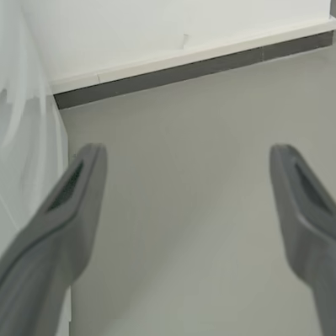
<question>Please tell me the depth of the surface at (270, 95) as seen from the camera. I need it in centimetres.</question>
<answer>91.1</answer>
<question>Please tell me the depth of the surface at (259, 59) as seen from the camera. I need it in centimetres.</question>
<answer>100.0</answer>
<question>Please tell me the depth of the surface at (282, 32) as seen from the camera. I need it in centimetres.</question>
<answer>95.2</answer>
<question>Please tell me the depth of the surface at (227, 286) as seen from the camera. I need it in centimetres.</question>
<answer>61.2</answer>
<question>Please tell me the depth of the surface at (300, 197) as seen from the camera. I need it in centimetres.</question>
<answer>9.7</answer>
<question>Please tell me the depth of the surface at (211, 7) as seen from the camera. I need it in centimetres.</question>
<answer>89.3</answer>
